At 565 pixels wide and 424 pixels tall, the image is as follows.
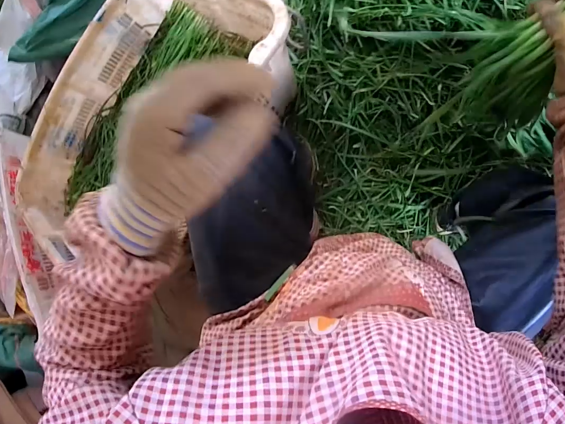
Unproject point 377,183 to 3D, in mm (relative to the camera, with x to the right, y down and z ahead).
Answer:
(218, -65, 728)

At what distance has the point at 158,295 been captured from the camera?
0.921 metres

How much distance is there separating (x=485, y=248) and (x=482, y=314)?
0.099 meters

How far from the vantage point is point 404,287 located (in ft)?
1.042

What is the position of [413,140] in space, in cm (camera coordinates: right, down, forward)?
(29.4, -16.4, 68.4)

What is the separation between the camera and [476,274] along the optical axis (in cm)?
35.7

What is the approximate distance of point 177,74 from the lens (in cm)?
16.2

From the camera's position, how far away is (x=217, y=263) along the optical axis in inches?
15.08

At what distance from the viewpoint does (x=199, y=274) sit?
0.419 metres

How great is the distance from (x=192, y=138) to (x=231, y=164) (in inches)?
1.08

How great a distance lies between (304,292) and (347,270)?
0.180 feet

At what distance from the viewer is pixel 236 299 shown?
38.8cm

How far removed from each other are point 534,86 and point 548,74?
25mm

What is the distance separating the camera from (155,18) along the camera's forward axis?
2.282 feet

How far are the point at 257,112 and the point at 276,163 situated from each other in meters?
0.234

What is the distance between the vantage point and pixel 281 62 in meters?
0.582

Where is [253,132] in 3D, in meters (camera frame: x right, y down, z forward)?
(-0.018, -0.046, 0.186)
